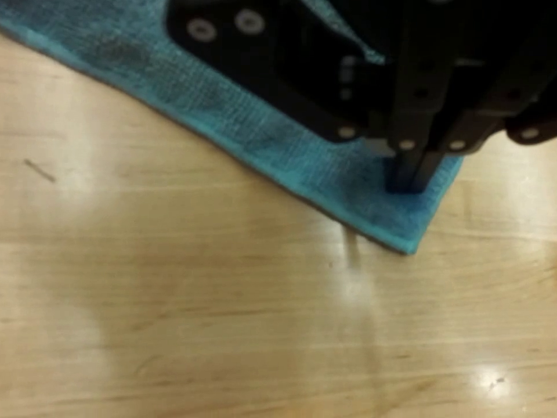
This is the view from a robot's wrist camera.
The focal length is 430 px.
How far is the teal towel located at 291,139 from me, looking through this camera? 156 mm
70 mm — is the spot at 250,251 closer than that to the camera? (yes/no) no
The spot at 476,346 — depth? 155 mm
Depth of the spot at 39,109 from the viewer? 151 mm
Give the depth of the spot at 454,346 relative to the camera. 154 mm
